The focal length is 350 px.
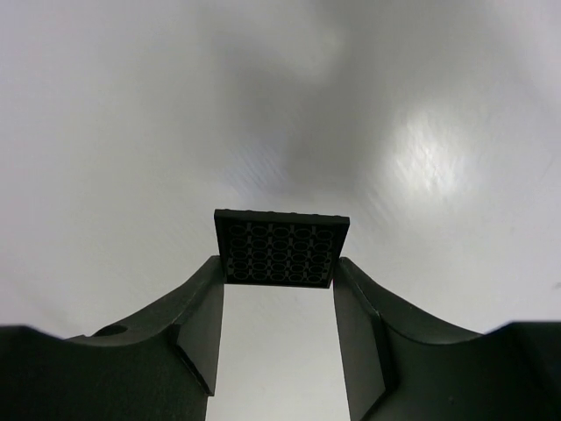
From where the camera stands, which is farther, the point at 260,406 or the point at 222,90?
the point at 260,406

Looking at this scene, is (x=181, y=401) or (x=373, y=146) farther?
(x=373, y=146)

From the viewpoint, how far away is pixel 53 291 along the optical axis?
278 mm

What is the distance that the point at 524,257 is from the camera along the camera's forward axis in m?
0.189

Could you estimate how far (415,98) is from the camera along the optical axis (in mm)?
165

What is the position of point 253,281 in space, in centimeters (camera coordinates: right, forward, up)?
(-1.5, 15.2, -2.9)

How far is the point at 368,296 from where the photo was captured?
0.099 metres

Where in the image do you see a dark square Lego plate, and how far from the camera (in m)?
(281, 248), 0.132 m

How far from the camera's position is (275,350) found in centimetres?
25.8

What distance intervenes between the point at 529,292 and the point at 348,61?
0.545 ft

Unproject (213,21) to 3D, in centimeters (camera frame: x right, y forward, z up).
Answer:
(-3.6, 16.7, 9.4)

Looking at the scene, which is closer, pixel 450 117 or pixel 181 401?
pixel 181 401

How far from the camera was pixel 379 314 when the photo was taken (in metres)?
0.085

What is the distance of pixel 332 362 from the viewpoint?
9.96 inches

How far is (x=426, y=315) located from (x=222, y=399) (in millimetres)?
268

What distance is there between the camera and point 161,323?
8.0cm

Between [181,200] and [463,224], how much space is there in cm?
16.5

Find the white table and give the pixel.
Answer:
(123, 132)

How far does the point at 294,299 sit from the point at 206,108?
0.133m
